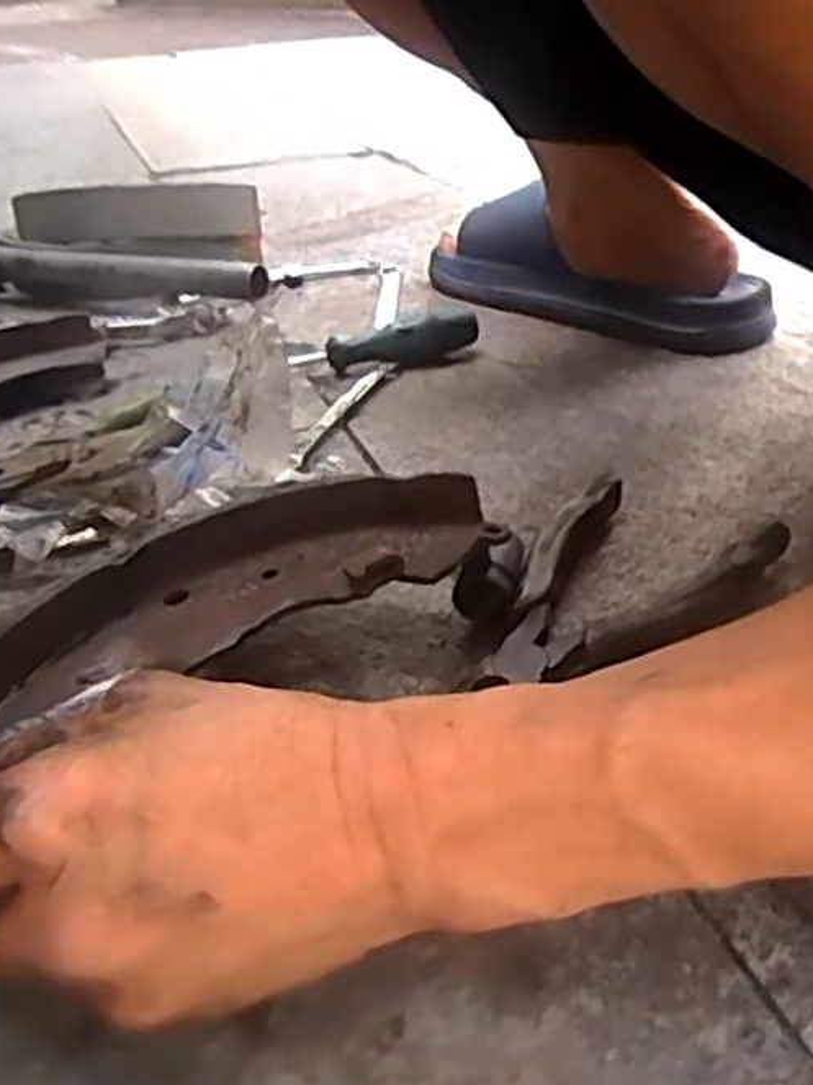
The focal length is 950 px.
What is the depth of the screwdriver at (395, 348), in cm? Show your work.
Edges: (291, 364), (478, 320)
Real size across the view ≈ 12.6 cm
Size in the image = √((478 − 291)² + (364 − 320)²) = 192 px
Depth = focal length × real size ÷ size in the image = 950 × 12.6 ÷ 192 = 62.3 cm
